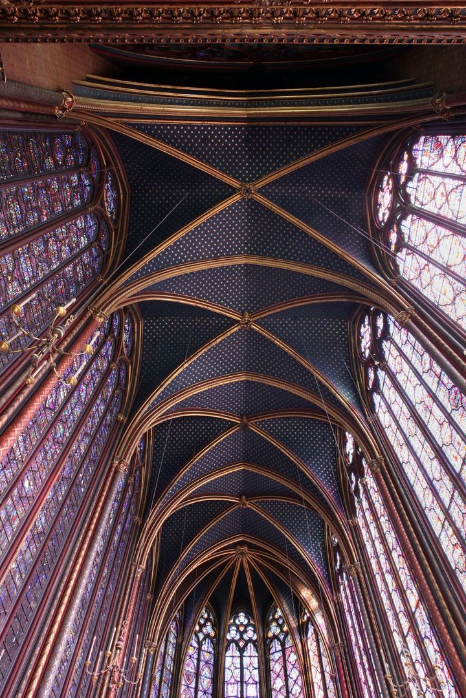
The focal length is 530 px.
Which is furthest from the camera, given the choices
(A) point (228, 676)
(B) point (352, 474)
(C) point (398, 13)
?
(A) point (228, 676)

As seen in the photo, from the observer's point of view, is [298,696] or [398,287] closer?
[398,287]

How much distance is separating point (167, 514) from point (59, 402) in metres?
8.24

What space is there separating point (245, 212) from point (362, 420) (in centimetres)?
693

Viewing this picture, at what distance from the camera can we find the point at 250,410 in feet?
62.9

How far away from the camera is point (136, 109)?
39.8 ft

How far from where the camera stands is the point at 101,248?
48.4ft

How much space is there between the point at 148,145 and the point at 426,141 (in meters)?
6.96

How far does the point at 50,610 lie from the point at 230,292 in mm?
9895

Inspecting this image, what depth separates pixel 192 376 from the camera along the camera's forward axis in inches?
696

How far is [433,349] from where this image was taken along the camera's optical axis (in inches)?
430

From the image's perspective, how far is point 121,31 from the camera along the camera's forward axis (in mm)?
6863

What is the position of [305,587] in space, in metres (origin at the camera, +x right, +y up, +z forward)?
(2.92, -9.67, 21.55)

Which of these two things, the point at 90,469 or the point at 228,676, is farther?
the point at 228,676

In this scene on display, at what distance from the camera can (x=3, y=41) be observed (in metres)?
6.77

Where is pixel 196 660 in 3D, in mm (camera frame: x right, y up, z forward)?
(-1492, -12711, 21734)

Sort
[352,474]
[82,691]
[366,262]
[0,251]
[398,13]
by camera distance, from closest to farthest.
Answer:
[398,13] < [0,251] < [82,691] < [366,262] < [352,474]

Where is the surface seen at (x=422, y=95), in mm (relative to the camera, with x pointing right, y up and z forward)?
(3910, 5216, 10969)

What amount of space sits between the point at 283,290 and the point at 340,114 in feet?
18.4

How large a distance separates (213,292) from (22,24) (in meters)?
10.4

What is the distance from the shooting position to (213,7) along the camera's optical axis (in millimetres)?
6559

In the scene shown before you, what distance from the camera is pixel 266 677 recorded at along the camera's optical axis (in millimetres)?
21406
